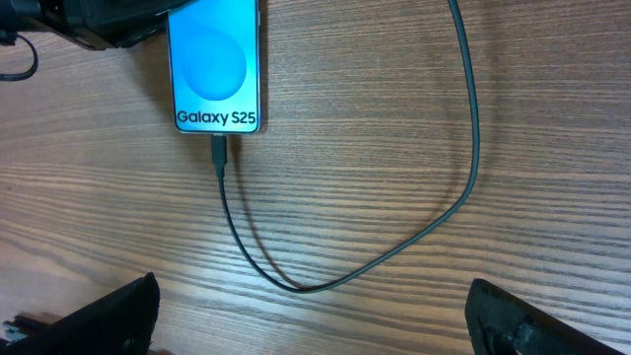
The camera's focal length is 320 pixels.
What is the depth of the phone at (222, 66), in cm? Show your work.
True size ~ 6.8 cm
Edges: (171, 67), (259, 66)
Size in pixels = sqrt((259 - 171)**2 + (67 - 66)**2) = 88 px
Depth = focal length * true size / size in pixels = 320 * 6.8 / 88 = 24.7 cm
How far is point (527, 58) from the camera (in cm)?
18.3
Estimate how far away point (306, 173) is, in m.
0.251
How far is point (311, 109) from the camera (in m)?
0.238
